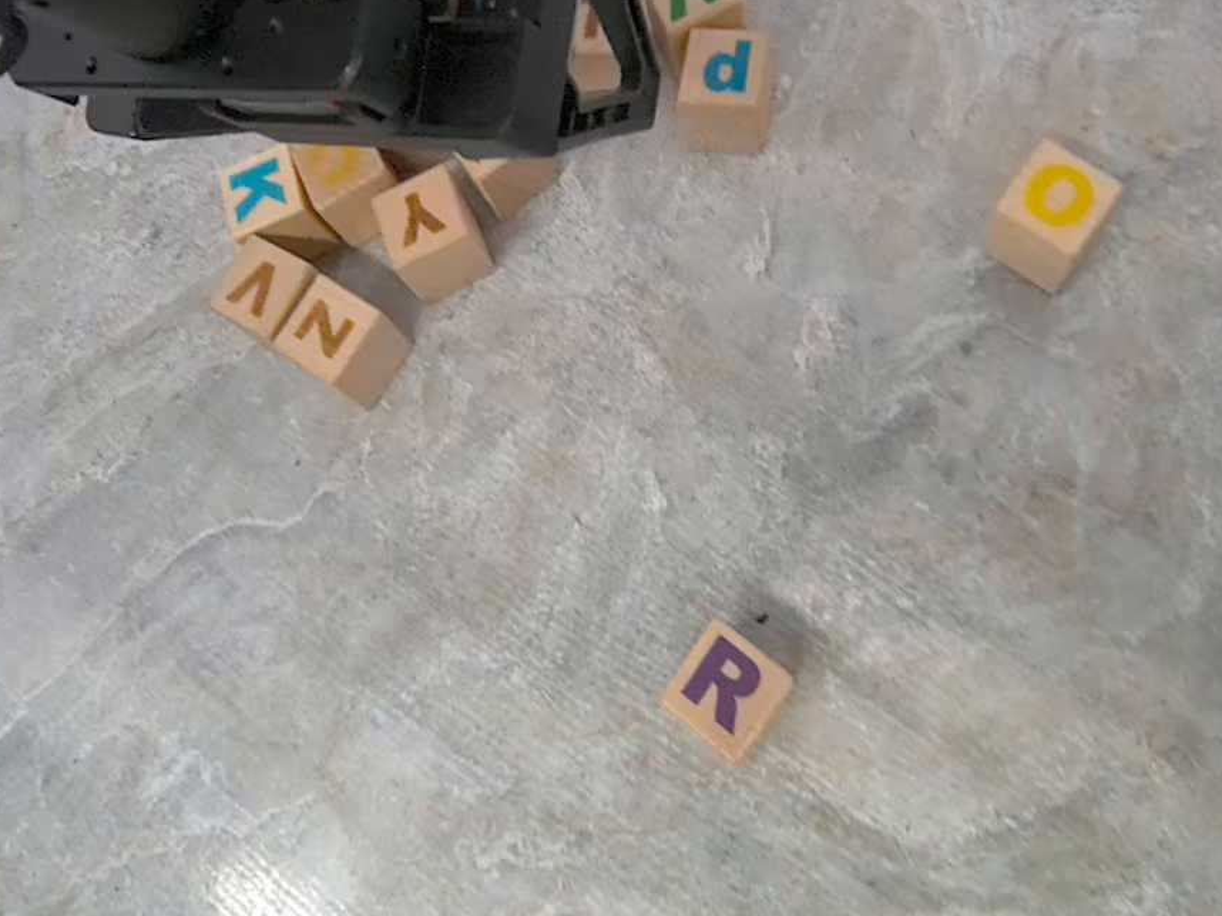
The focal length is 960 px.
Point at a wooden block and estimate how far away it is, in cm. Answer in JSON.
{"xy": [729, 690], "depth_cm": 28.2}
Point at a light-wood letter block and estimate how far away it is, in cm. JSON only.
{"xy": [341, 339], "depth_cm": 33.6}
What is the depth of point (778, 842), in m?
0.296
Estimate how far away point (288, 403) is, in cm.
36.6
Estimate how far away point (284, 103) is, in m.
0.175
